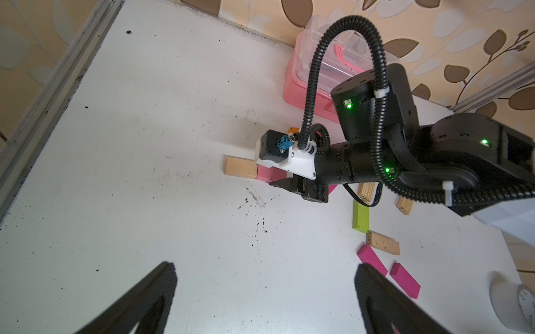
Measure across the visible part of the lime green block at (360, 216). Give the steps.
Real size ~ 5.2 cm
Edge pixels: (360, 231), (361, 205)
Size in the image = sqrt((361 - 360)**2 + (231 - 205)**2) = 26 px
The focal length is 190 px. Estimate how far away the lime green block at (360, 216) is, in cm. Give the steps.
Distance from the camera = focal length * real size / size in the image = 190 * 5.2 / 26 = 38.0 cm
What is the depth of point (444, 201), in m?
0.171
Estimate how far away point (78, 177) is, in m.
0.272
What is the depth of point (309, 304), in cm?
31.1
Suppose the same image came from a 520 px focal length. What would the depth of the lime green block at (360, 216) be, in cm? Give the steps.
Distance from the camera = focal length * real size / size in the image = 520 * 5.2 / 26 = 104.0 cm
